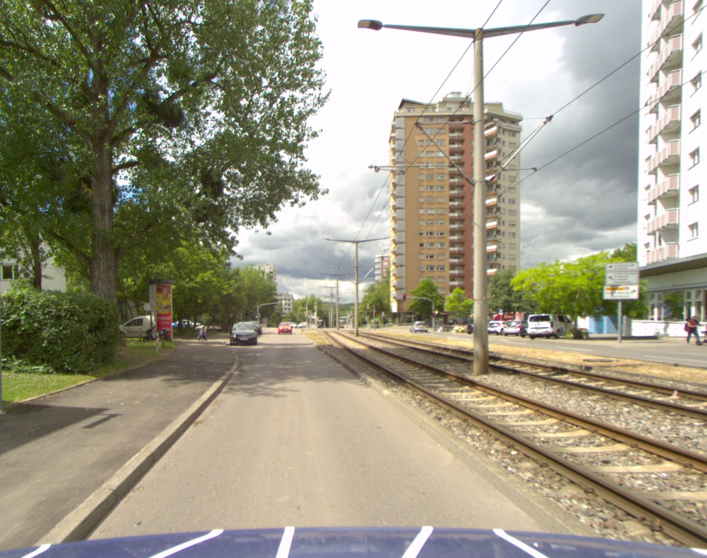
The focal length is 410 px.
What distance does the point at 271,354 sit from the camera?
63.1ft

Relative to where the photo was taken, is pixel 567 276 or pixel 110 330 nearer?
pixel 110 330

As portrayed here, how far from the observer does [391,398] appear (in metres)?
8.44

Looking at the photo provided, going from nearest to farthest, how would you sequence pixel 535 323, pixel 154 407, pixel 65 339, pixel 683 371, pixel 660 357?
pixel 154 407
pixel 65 339
pixel 683 371
pixel 660 357
pixel 535 323

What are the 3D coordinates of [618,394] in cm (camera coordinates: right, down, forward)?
(598, 274, 1033)

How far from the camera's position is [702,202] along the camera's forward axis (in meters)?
34.9

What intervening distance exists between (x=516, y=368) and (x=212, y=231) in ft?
43.5

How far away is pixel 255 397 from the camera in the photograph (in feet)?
28.0

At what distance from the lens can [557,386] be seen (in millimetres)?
10525

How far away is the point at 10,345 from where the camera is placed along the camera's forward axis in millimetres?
8246

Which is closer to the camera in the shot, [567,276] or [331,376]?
[331,376]

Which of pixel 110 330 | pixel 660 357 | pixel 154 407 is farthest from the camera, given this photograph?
pixel 660 357

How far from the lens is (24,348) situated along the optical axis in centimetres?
826

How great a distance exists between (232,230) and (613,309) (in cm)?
2598

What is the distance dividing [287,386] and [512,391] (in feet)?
17.5

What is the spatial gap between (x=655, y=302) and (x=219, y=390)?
118 ft

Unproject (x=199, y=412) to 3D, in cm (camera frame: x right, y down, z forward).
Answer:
(-273, 231, 659)

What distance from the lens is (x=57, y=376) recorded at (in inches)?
333

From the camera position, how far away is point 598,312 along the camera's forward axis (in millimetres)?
31140

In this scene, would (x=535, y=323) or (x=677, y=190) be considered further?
(x=677, y=190)

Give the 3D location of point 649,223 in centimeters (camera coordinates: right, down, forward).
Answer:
(2622, -472, 4285)

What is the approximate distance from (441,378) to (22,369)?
10.8 meters

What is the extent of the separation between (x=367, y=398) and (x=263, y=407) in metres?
2.21
